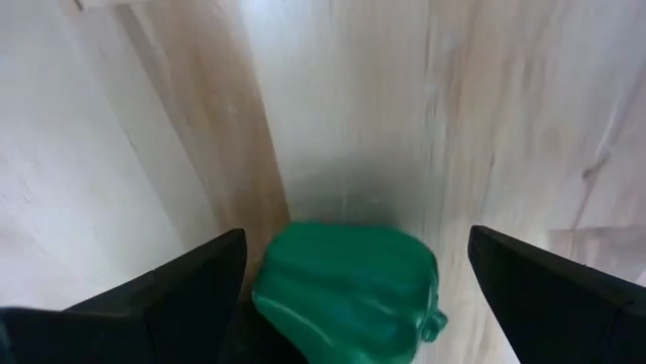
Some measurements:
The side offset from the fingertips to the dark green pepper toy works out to 0.4 centimeters to the left.
